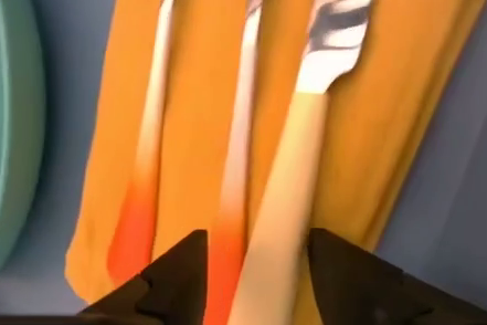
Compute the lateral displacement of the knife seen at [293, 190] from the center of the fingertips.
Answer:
About 1.0 centimeters to the right, I think.
